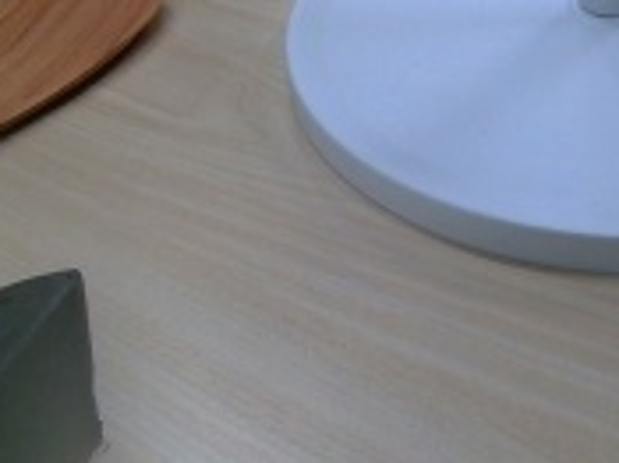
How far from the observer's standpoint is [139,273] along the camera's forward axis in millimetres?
206

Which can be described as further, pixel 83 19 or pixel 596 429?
pixel 83 19

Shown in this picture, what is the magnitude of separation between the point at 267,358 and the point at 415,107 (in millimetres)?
85

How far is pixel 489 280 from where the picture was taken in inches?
7.21

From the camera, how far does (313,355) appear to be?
17.8 cm

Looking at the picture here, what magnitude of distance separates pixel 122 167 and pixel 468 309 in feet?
0.386

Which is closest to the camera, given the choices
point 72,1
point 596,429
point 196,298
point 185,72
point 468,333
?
point 596,429

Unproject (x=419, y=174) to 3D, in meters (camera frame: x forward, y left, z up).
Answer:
(0.197, -0.029, 0.014)

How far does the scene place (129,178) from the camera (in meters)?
0.234

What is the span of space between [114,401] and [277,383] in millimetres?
38

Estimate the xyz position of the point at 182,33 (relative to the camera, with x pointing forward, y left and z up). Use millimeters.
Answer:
(288, 46, 73)

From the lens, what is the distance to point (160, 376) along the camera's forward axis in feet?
0.596

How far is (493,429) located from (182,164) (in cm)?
12.6

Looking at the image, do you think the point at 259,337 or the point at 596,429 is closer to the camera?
the point at 596,429

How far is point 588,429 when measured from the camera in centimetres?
15.2

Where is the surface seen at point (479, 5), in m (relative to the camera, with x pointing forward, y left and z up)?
(0.249, -0.056, 0.073)

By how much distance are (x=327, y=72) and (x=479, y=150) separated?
5.9cm

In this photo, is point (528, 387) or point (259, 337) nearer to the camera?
point (528, 387)

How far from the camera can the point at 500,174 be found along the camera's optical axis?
0.630 ft

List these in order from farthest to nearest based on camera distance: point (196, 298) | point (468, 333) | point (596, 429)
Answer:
point (196, 298) > point (468, 333) > point (596, 429)

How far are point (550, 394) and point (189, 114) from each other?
148mm

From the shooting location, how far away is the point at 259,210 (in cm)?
21.5

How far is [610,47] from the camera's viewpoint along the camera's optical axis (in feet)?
0.724
